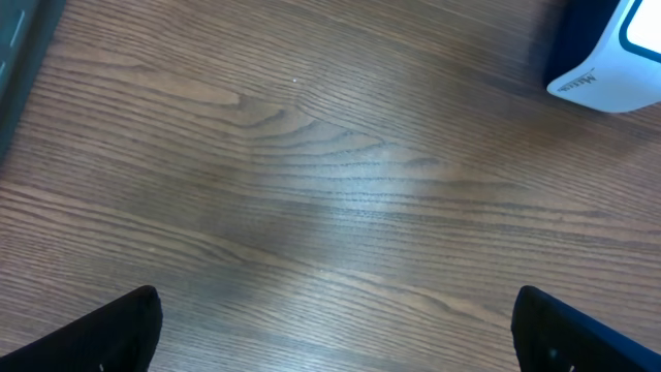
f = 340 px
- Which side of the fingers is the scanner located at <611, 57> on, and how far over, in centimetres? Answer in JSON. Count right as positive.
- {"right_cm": 22.1}
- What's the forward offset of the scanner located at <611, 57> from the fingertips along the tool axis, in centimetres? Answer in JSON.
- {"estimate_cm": 20.9}
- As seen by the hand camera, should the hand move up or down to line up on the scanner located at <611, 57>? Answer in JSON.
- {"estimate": "up"}
